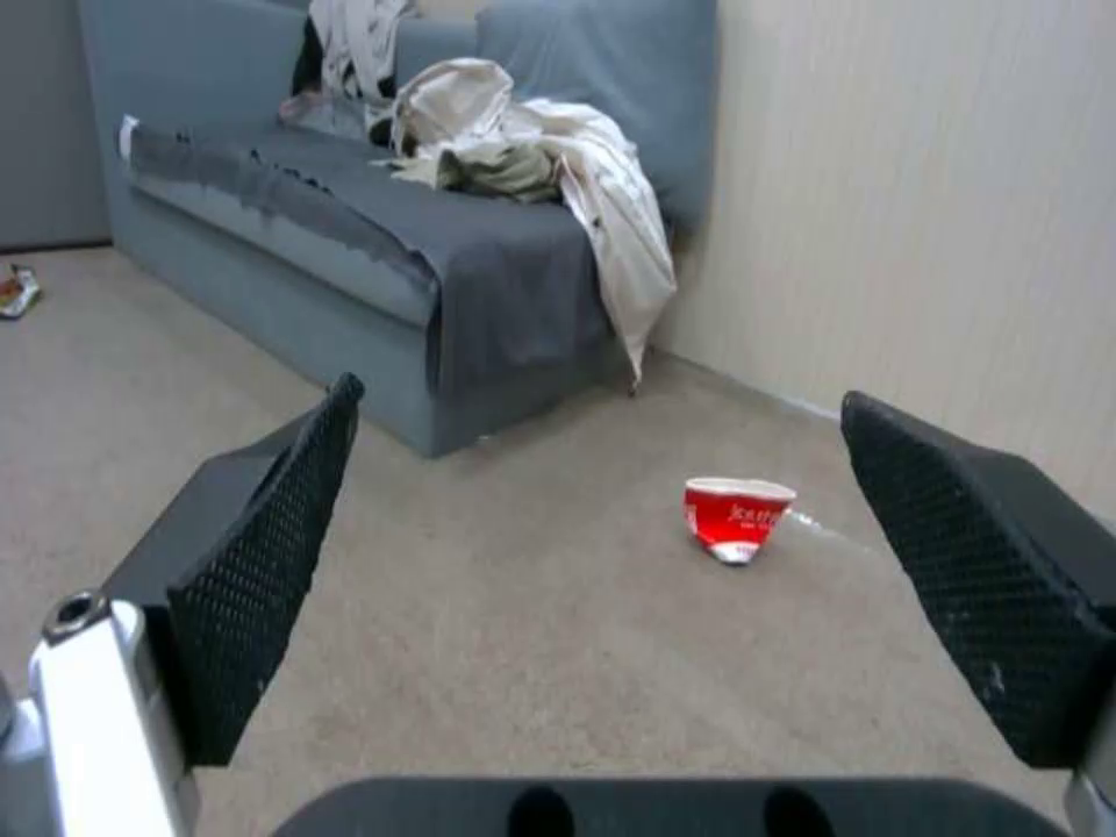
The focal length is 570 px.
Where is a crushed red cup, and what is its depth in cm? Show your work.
Position in the image: (734, 515)
Edges: (688, 518), (777, 524)
Size in the image = √((777 − 688)² + (524 − 518)²) = 89 px
True size ≈ 12.4 cm
Depth = focal length × true size / size in the image = 570 × 12.4 / 89 = 79.4 cm
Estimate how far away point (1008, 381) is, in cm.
103.2
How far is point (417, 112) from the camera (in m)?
1.293
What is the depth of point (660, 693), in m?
0.592
